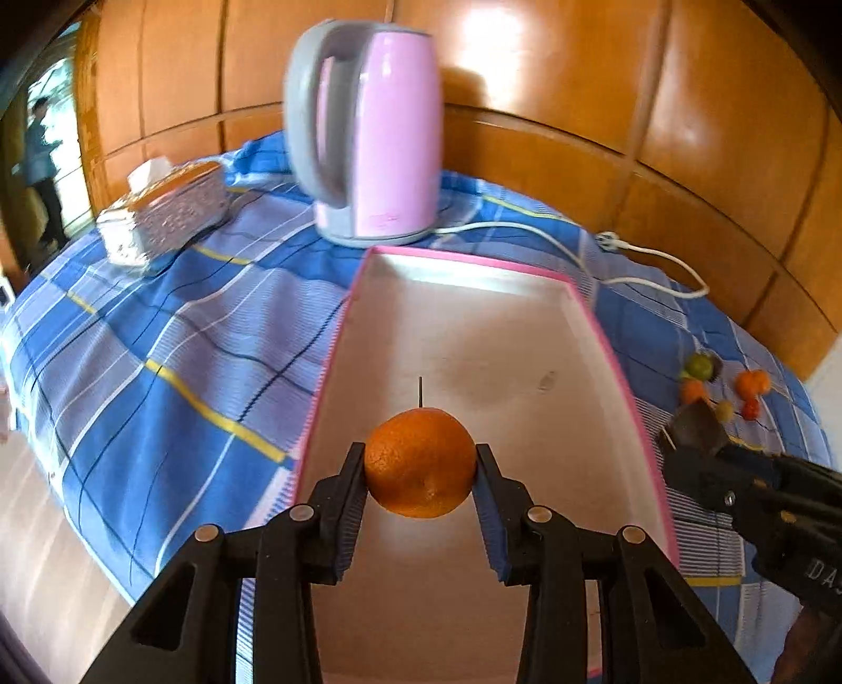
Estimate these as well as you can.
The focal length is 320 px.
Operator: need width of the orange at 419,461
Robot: 3.7 centimetres.
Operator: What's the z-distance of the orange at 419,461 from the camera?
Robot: 9.8 centimetres.
